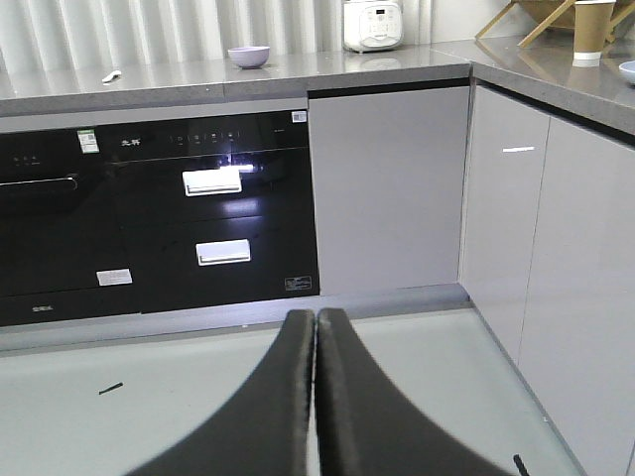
What's the camera's distance to the surface at (62, 405)?
A: 2.94 m B: 6.14 m C: 1.41 m D: 12.83 m

C: 1.41 m

Please report the distance between the lens and the surface at (442, 147).
A: 1.45 m B: 2.60 m

A: 1.45 m

Which sits closer to the camera, the surface at (40, 72) or the surface at (16, 305), in this frame?
A: the surface at (16, 305) B: the surface at (40, 72)

A: the surface at (16, 305)

